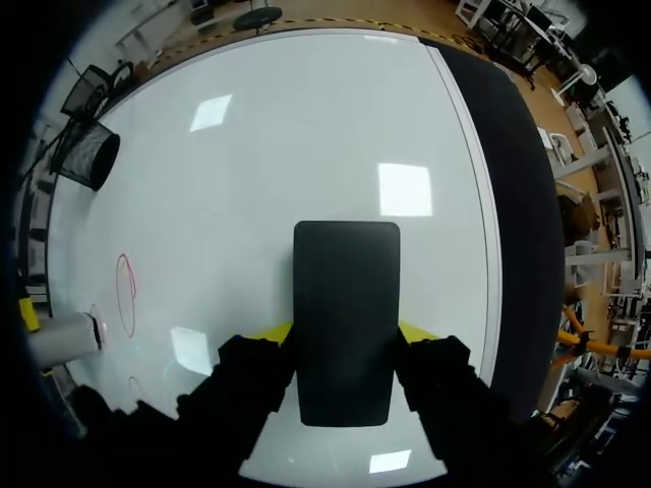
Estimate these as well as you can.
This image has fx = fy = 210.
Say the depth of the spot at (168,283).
128 mm
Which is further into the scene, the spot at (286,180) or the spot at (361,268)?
the spot at (286,180)
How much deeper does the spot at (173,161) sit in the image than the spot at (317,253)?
43 mm
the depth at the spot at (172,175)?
136 mm
